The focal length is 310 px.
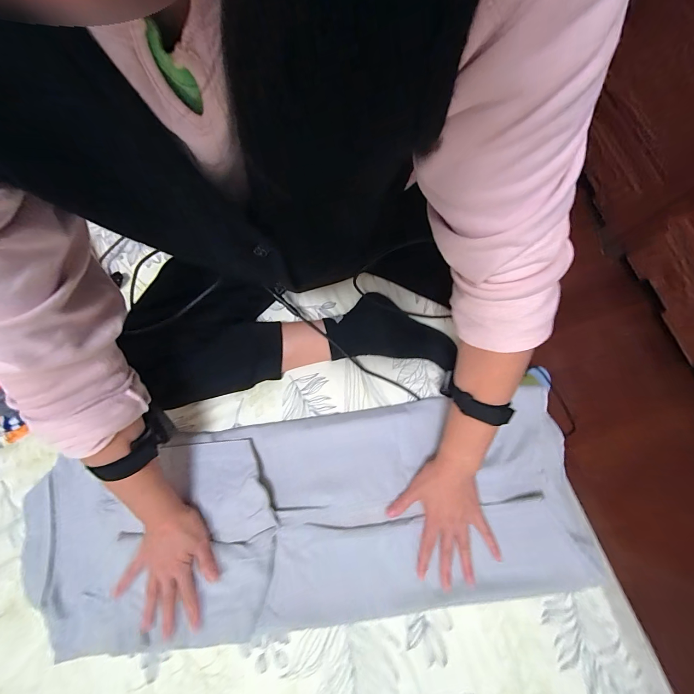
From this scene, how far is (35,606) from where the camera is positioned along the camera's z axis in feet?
1.458

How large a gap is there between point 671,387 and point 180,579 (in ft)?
5.367

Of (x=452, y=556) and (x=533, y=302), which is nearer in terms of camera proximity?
(x=533, y=302)

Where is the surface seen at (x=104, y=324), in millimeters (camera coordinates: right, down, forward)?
(-235, -22, 300)

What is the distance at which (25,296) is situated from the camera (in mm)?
229

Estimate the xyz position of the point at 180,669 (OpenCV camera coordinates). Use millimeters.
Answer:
(-230, 445, 427)

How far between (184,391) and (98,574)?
0.287 metres

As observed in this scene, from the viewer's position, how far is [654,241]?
107.3cm

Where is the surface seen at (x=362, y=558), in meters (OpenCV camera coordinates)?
(0.023, 0.306, 0.448)

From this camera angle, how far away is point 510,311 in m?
0.279

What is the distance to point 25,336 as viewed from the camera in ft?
0.790

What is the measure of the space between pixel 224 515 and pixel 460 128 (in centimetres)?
51.9

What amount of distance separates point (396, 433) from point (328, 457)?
0.360 feet

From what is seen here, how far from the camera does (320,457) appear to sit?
46.6 cm

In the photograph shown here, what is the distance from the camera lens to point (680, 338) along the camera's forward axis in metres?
1.106

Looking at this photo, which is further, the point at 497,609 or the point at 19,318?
the point at 497,609

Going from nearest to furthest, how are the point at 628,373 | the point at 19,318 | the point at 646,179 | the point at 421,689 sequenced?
the point at 19,318 → the point at 421,689 → the point at 646,179 → the point at 628,373

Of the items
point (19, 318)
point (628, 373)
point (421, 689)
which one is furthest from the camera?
point (628, 373)

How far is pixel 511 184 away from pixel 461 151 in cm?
4.2

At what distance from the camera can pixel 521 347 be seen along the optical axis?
290 millimetres

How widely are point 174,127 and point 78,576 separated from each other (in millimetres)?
601

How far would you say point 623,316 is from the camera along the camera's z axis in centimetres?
127.6

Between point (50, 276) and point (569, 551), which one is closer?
point (50, 276)
